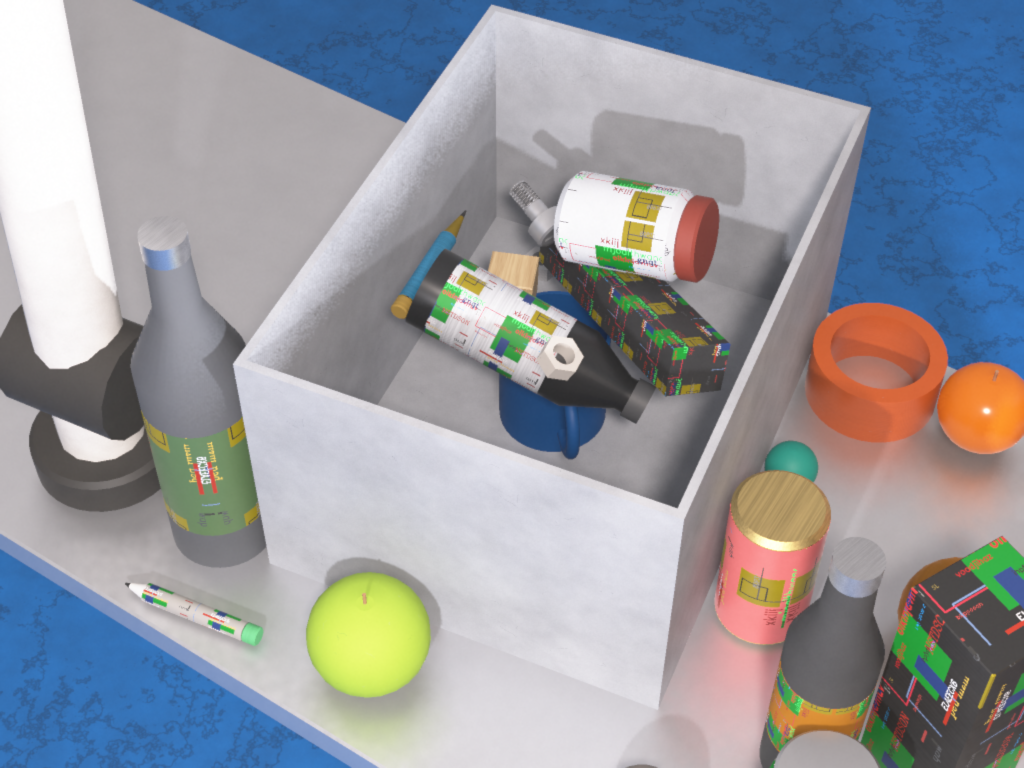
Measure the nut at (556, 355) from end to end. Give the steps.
Real span ≈ 2.7 cm
Edges: (545, 344), (574, 372)
Span in the image = √((574 − 545)² + (372 − 344)²) = 40 px
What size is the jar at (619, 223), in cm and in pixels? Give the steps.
Real span ≈ 11.6 cm
Edges: (556, 211), (716, 242)
Span in the image = √((716 − 556)² + (242 − 211)²) = 163 px
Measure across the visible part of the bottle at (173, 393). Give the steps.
Real span ≈ 6.5 cm
Edges: (138, 397), (236, 387)
Span in the image = √((236 − 138)² + (397 − 387)²) = 99 px
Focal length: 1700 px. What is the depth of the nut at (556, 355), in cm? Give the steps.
Depth = focal length × real span ÷ span in the image = 1700 × 2.7 ÷ 40 = 114.8 cm
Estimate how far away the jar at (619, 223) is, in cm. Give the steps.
Depth = focal length × real span ÷ span in the image = 1700 × 11.6 ÷ 163 = 121.0 cm
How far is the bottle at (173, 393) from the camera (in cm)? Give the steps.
Depth = focal length × real span ÷ span in the image = 1700 × 6.5 ÷ 99 = 111.6 cm
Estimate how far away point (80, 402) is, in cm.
117.5
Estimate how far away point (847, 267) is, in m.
2.40
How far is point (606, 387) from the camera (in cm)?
118.0
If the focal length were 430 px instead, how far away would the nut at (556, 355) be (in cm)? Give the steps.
Depth = focal length × real span ÷ span in the image = 430 × 2.7 ÷ 40 = 29.0 cm
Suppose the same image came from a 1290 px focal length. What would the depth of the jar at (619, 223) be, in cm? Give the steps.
Depth = focal length × real span ÷ span in the image = 1290 × 11.6 ÷ 163 = 91.8 cm
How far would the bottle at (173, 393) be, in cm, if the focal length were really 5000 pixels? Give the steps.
Depth = focal length × real span ÷ span in the image = 5000 × 6.5 ÷ 99 = 328.3 cm
